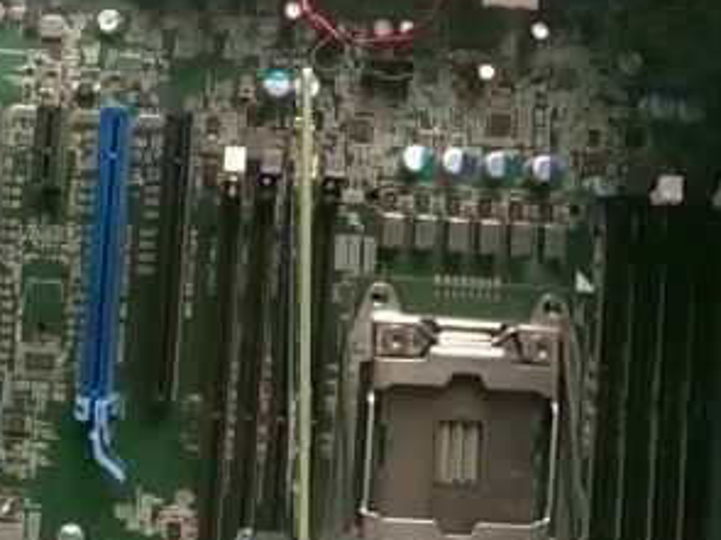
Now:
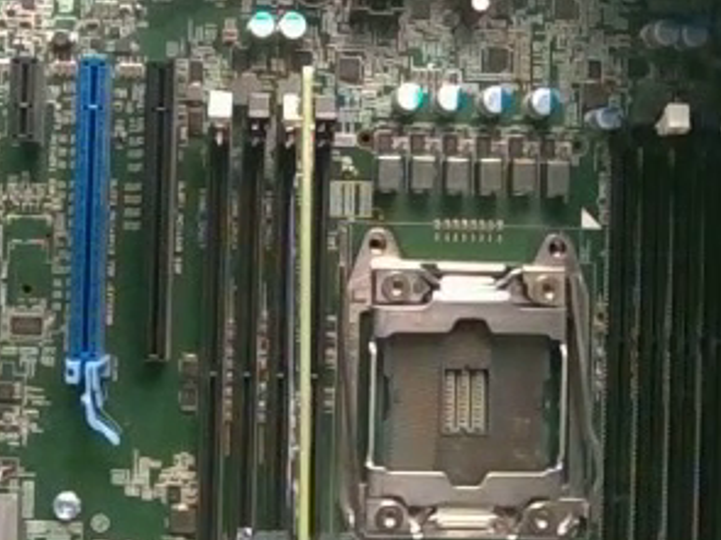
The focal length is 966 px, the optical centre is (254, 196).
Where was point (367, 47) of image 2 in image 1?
[377, 108]
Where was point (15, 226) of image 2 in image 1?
[34, 265]
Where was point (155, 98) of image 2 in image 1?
[172, 150]
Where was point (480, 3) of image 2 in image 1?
[486, 72]
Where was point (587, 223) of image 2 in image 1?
[582, 286]
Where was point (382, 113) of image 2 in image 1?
[389, 172]
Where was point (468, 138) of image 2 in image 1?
[470, 199]
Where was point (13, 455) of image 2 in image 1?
[21, 487]
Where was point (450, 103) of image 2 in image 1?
[454, 166]
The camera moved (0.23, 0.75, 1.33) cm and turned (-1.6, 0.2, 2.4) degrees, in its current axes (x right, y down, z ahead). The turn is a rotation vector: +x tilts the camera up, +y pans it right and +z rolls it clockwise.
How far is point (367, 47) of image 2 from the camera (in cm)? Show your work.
In image 1: (377, 108)
Lens distortion: small
With the camera's turn undone = (377, 108) rotated by (1.6, -0.2, -2.4) degrees = (370, 76)
Shift in y = 76 - 47 = 29 px
Pixels from centre = 76 - 196 = -120 px
Depth = (focal length * move down - pixels from centre * move ahead) / shift = (966 * 0.75 - (-120) * 1.33) / 29 = (724.5 - (-159.6)) / 29 = 884.1 / 29 = 30.5 cm
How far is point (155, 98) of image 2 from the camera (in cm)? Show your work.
In image 1: (172, 150)
Lens distortion: small
With the camera's turn undone = (172, 150) rotated by (1.6, -0.2, -2.4) degrees = (166, 126)
Shift in y = 126 - 98 = 28 px
Pixels from centre = 126 - 196 = -70 px
Depth = (focal length * move down - pixels from centre * move ahead) / shift = (966 * 0.75 - (-70) * 1.33) / 28 = (724.5 - (-93.1)) / 28 = 817.6 / 28 = 29.2 cm
